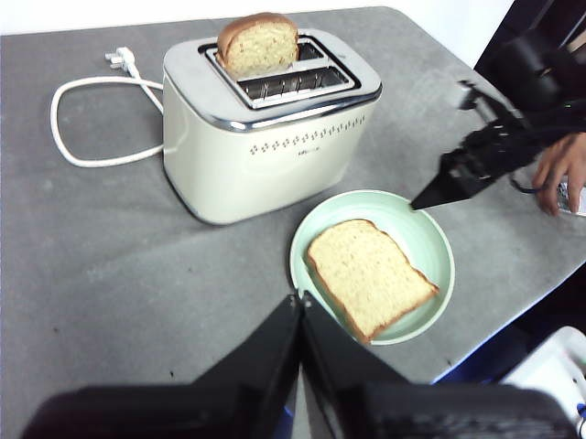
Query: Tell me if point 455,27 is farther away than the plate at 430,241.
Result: Yes
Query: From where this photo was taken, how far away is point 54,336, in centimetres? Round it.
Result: About 41 centimetres
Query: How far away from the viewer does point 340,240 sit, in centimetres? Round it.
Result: About 54 centimetres
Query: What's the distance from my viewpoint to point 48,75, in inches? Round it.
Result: About 25 inches
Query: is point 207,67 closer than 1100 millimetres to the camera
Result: Yes
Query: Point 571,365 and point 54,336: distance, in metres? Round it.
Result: About 0.61 metres
